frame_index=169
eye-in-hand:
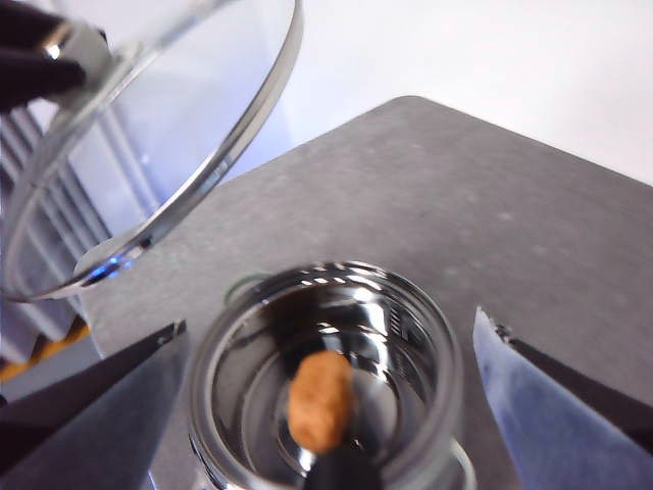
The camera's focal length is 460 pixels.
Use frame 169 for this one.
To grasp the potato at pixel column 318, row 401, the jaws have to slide left.
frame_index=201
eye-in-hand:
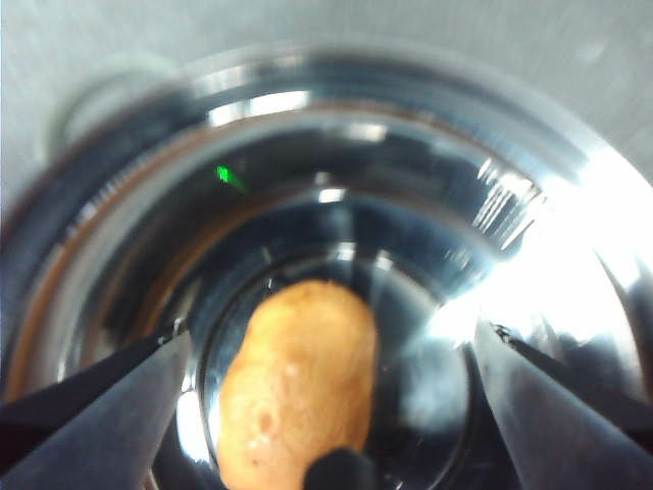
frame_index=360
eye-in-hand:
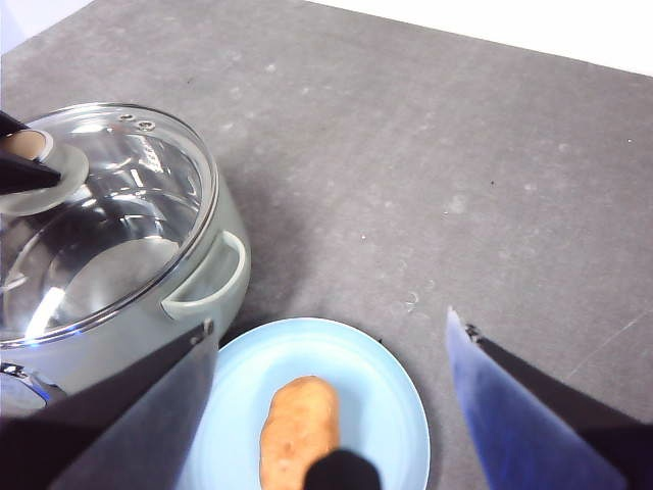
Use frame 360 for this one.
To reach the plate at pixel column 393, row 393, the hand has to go right.
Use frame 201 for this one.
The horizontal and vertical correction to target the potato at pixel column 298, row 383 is 1 centimeter left and 3 centimeters down.
